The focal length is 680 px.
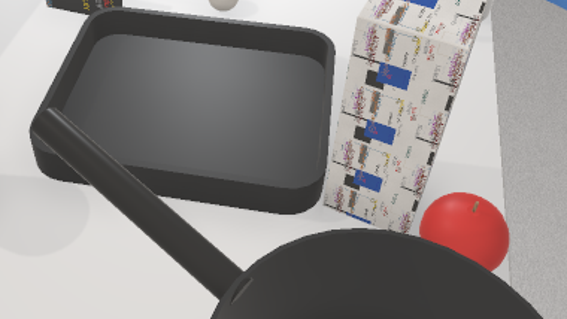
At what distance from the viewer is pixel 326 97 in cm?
62.5

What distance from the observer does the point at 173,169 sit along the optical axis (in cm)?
55.5

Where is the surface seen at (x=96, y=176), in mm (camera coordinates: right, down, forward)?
(-118, 11, 422)

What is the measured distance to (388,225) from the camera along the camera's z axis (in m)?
0.57

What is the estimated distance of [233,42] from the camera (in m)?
0.71

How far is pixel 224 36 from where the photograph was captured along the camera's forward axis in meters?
0.70

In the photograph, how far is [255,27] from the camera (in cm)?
68.9

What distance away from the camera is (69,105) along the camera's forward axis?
0.64 m

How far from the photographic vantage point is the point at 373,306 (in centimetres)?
49.2

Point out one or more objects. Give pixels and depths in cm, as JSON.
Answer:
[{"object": "tray", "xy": [200, 106], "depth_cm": 65.0}]

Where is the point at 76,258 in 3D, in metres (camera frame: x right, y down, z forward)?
(-0.162, 0.077, 0.533)
